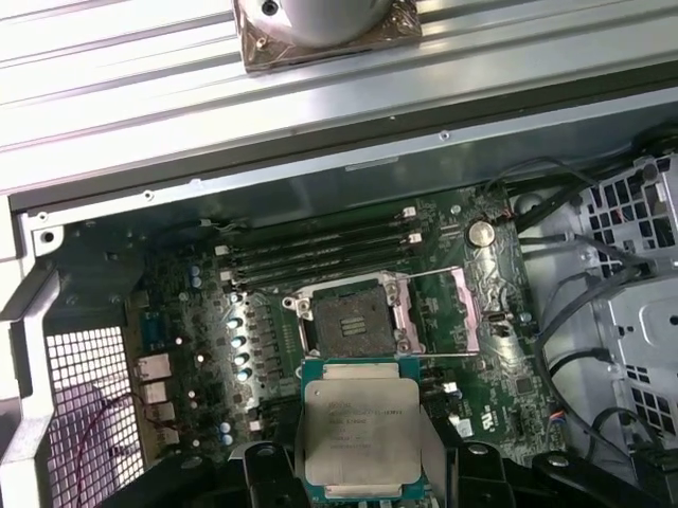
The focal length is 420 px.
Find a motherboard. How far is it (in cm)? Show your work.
Position in the image: (417, 277)
Edges: (136, 373), (533, 321)
Span in pixels = √((533 − 136)² + (373 − 321)²) = 400 px
Real span ≈ 30.2 cm
Distance from the camera = focal length × real span ÷ span in pixels = 420 × 30.2 ÷ 400 = 31.7 cm
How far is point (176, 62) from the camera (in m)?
0.38
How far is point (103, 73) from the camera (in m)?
0.38
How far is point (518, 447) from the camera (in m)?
0.32
